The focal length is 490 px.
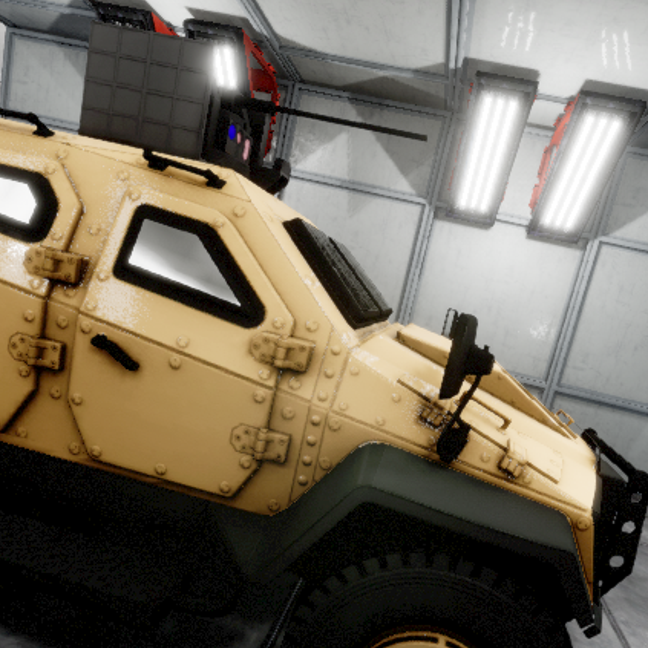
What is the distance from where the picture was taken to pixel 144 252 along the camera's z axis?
1.98 metres

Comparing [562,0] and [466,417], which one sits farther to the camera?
[562,0]

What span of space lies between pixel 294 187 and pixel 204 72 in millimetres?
4177

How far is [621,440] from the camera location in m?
5.73

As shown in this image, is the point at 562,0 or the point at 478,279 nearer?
the point at 562,0

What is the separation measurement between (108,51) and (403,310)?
14.3 feet

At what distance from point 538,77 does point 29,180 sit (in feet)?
15.0

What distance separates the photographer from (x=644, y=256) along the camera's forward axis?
5633mm

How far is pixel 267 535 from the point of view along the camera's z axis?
1.72 meters

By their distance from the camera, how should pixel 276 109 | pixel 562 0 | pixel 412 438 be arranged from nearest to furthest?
pixel 412 438, pixel 276 109, pixel 562 0

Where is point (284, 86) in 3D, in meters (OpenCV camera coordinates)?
(-0.45, -2.92, 6.58)

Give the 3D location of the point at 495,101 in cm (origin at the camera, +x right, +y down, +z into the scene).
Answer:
(173, -217, 499)

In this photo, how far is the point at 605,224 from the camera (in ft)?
18.8

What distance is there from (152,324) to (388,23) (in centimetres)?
402

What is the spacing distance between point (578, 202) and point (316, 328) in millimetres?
4699

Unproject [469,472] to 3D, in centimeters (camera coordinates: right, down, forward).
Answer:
(52, 53, 166)

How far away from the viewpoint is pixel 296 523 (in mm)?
1609

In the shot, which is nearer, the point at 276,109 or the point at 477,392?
the point at 477,392

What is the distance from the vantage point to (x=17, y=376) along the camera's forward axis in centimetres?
204

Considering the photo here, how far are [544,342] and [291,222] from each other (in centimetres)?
479

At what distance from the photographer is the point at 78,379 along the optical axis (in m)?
1.98

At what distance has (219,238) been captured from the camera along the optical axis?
2.00 meters

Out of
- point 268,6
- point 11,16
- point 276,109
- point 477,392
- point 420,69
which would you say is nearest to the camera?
point 477,392
